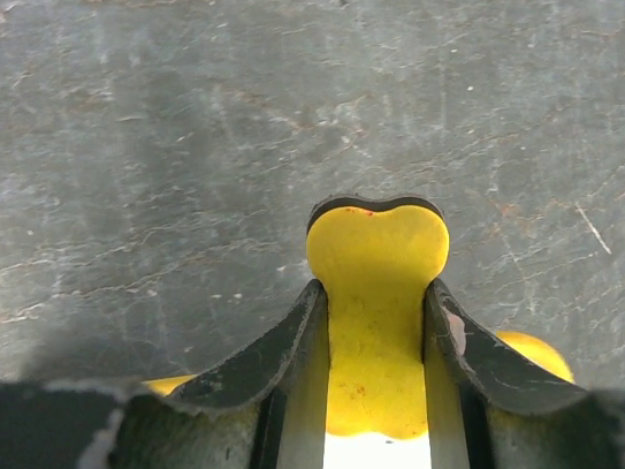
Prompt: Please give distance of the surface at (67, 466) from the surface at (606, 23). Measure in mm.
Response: Roughly 440 mm.

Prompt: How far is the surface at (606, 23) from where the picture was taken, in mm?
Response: Roughly 354 mm.

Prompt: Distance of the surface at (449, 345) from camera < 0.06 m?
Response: No.

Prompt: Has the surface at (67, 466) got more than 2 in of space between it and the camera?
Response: No.

